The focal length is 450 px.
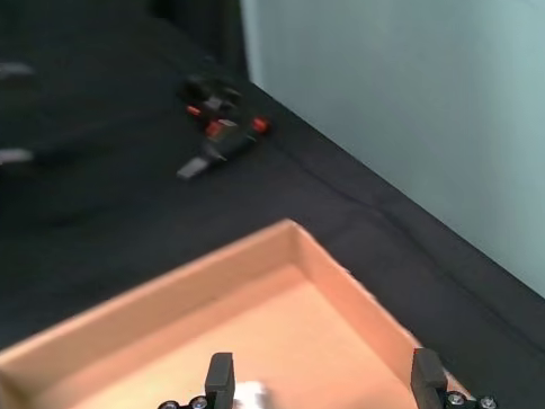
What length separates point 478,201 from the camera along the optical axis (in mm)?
676

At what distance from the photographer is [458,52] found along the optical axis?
607mm

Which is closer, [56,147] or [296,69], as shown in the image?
[56,147]

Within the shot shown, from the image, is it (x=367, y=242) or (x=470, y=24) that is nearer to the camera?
(x=367, y=242)

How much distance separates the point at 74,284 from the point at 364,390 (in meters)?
0.22

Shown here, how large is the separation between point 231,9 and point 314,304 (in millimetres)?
812

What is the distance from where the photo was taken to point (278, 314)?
311 millimetres

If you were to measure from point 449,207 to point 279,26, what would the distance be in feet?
1.75

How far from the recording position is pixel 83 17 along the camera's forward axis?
79.4 cm

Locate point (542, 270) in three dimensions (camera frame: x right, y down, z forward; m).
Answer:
(0.392, 0.097, 0.623)

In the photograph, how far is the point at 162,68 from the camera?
0.59 m

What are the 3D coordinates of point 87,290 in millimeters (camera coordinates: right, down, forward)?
(-135, 63, 327)

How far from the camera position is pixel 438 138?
69.7cm

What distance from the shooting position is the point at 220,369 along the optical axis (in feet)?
0.49

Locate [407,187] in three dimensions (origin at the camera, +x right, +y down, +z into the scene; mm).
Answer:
(248, -31, 809)

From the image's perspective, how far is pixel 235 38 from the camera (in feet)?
3.26

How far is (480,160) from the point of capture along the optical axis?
64.3cm

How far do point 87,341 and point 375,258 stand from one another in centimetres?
21.4

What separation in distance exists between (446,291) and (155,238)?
23.2cm

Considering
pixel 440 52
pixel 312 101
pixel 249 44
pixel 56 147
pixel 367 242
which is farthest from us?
pixel 249 44

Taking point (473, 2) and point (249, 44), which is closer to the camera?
point (473, 2)

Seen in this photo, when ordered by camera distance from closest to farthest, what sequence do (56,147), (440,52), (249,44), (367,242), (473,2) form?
(367,242) < (56,147) < (473,2) < (440,52) < (249,44)

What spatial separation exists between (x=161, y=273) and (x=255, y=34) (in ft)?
2.74
